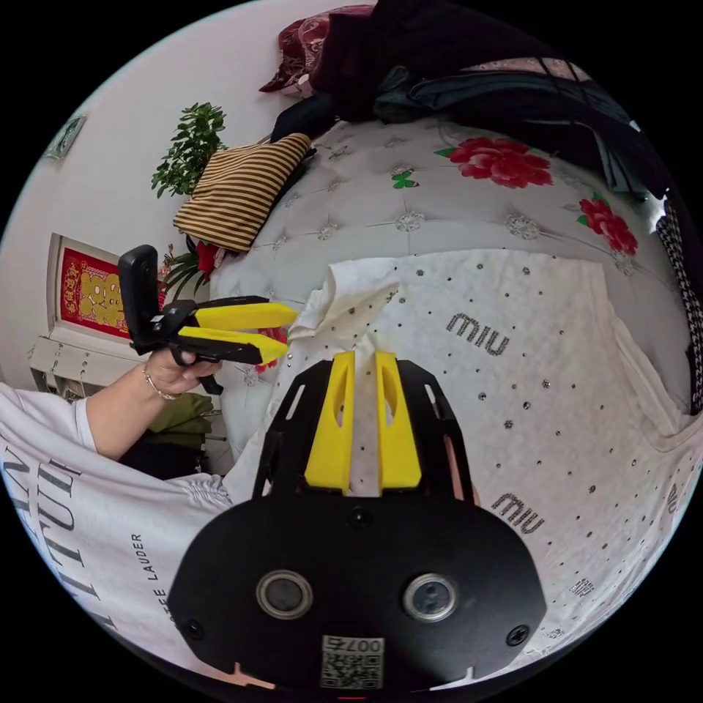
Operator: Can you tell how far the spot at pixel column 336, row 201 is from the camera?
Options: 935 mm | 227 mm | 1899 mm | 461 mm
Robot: 227 mm
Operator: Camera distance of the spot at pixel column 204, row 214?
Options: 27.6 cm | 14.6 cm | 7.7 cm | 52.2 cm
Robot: 27.6 cm
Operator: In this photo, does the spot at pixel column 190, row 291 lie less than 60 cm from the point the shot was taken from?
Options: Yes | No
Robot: No
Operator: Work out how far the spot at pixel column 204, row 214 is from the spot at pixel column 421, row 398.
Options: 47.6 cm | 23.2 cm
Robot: 47.6 cm
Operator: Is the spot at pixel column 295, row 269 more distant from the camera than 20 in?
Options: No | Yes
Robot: No
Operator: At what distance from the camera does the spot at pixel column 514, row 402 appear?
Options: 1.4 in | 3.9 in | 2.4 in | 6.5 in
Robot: 3.9 in
